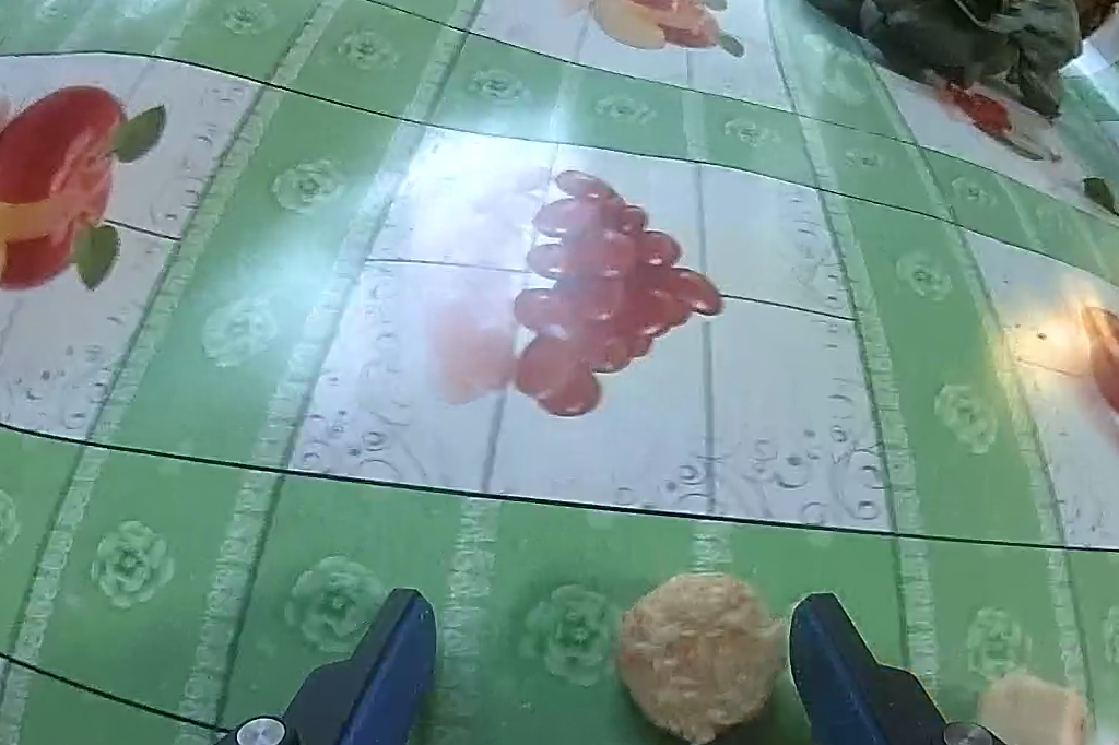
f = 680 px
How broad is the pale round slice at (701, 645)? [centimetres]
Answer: Around 3.0 cm.
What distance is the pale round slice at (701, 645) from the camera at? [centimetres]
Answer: Around 11.9 cm.
